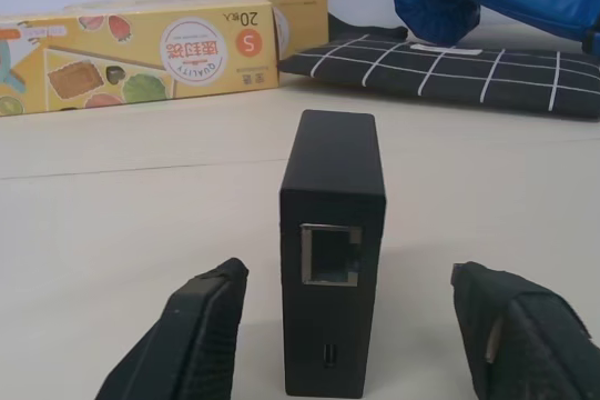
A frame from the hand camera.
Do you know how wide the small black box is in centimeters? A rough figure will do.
approx. 2 cm
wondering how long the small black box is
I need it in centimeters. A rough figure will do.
approx. 8 cm
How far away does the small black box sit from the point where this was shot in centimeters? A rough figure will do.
approx. 9 cm
